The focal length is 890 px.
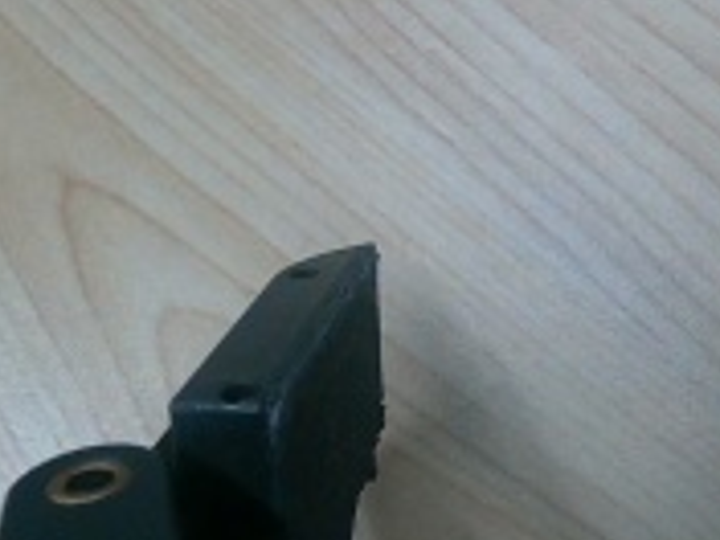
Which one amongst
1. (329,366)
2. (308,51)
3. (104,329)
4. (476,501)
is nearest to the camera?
(329,366)

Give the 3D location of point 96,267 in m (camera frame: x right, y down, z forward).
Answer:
(-0.037, 0.000, 0.138)

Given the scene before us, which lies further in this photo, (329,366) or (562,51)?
(562,51)

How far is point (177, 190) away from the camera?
0.14 meters

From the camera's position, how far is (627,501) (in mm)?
102

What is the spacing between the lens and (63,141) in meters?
0.15

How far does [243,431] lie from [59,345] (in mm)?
69

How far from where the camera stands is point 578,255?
120 mm

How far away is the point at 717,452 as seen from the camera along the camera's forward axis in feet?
0.33

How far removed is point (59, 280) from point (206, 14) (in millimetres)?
54

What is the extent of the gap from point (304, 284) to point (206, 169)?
5.7 centimetres

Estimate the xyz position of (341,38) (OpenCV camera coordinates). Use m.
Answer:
(-0.002, -0.039, 0.152)

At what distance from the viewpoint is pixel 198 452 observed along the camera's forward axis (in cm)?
7.2

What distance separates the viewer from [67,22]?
6.63 inches

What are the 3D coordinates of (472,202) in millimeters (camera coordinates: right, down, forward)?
(17, -10, 129)

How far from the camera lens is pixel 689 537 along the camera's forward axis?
0.10m

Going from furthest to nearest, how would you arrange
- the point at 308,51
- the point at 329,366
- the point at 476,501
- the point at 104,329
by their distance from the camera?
the point at 308,51 → the point at 104,329 → the point at 476,501 → the point at 329,366

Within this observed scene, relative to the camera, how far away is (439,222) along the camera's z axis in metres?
0.13

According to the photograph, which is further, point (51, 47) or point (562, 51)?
point (51, 47)

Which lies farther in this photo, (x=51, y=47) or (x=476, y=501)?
(x=51, y=47)

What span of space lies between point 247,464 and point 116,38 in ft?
0.37

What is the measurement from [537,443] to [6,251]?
85 mm

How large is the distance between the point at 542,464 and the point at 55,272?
77 millimetres
